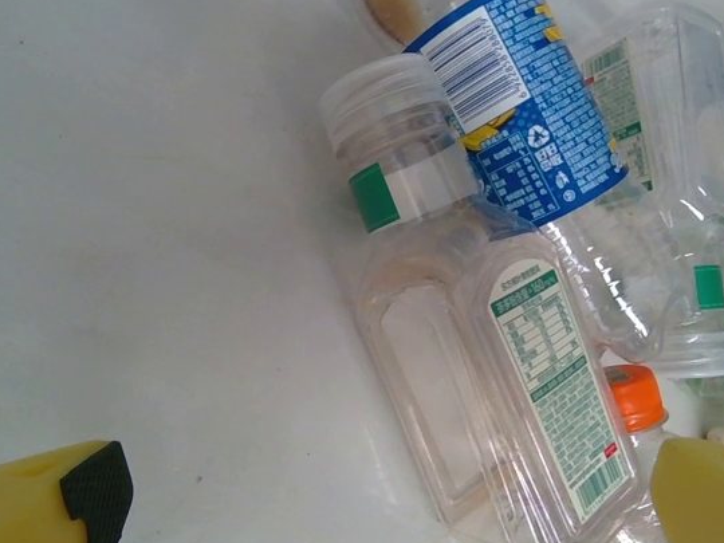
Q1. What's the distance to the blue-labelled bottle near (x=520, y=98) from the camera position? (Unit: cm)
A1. 16.9 cm

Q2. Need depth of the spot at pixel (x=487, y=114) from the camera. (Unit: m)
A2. 0.173 m

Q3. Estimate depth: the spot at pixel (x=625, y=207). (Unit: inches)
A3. 7.2 in

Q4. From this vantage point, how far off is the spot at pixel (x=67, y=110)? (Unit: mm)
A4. 156 mm

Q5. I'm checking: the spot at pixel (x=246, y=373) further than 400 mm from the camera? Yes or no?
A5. no

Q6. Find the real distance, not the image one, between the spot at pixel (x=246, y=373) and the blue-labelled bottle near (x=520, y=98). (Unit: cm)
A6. 12.5 cm

